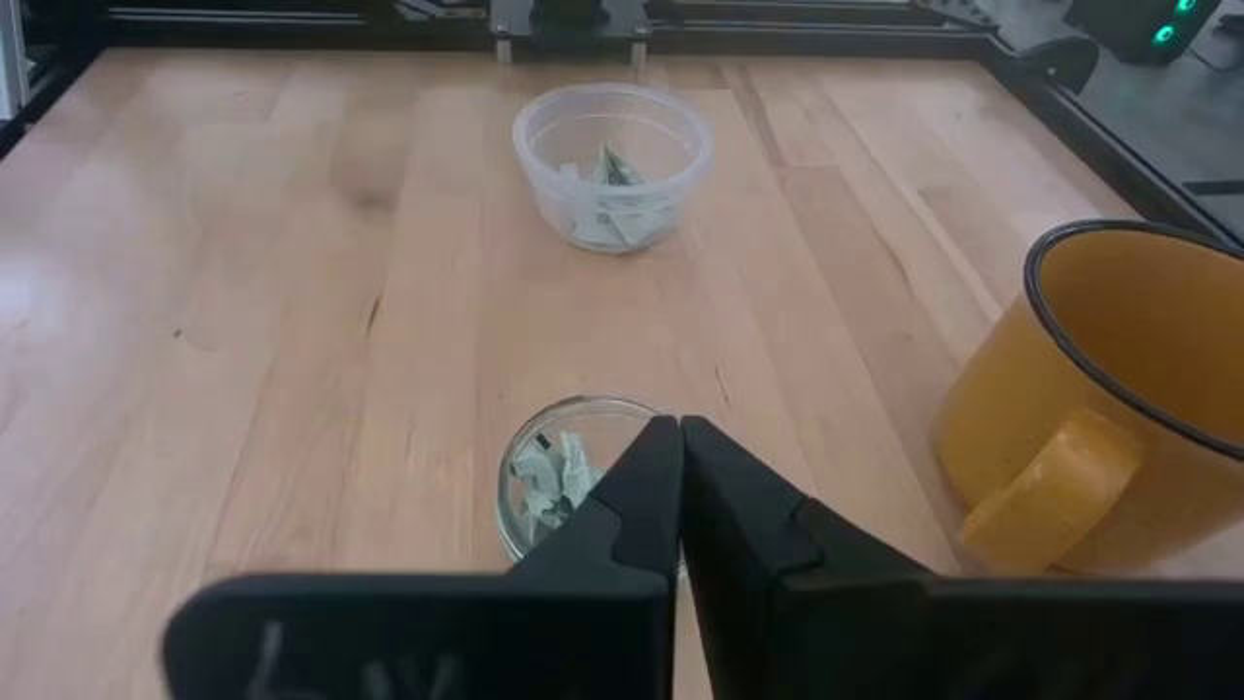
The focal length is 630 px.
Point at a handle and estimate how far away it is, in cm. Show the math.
Location: (1031, 522)
Endpoints: (987, 563), (1126, 430)
Size in the image = sqrt((1126 - 987)^2 + (563 - 430)^2) = 192 px
Physical size: about 6.2 cm
Distance from the camera = focal length * physical size / size in the image = 630 * 6.2 / 192 = 20.3 cm
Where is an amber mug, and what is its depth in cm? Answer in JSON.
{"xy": [1091, 430], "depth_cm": 18.6}
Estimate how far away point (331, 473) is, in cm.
24.6
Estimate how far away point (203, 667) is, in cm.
3.6
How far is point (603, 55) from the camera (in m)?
0.49
